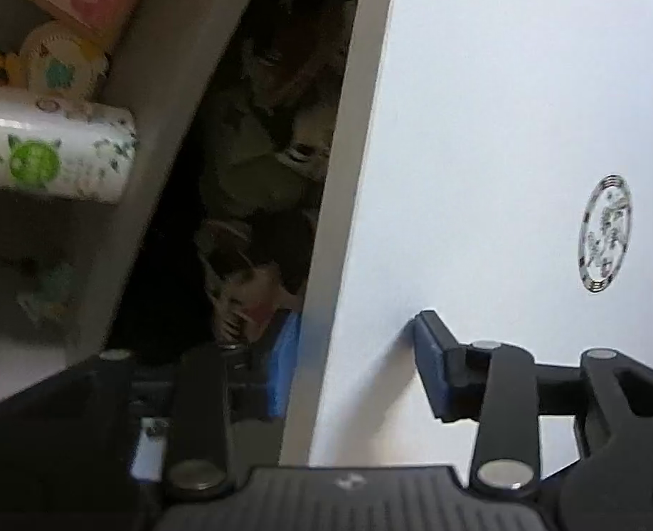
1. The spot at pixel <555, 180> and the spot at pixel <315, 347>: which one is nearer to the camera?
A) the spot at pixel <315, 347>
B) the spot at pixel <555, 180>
A) the spot at pixel <315, 347>
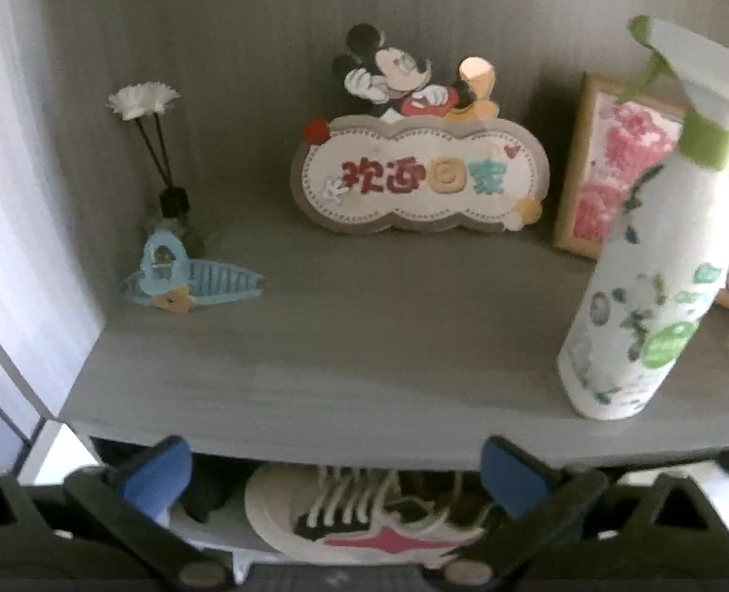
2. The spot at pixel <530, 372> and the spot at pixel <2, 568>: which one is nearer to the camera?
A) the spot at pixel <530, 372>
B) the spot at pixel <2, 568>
B) the spot at pixel <2, 568>
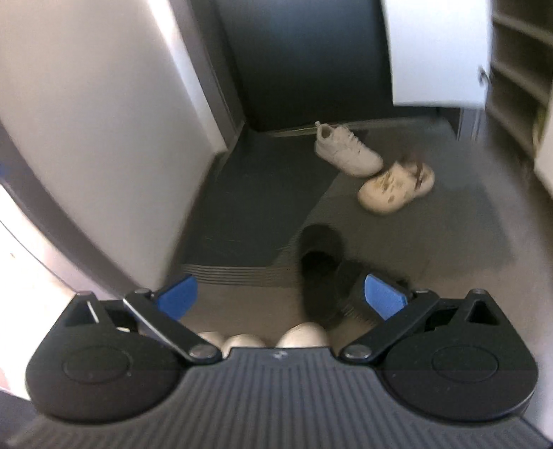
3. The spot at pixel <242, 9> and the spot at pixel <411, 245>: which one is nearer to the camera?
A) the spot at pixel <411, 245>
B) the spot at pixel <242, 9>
A) the spot at pixel <411, 245>
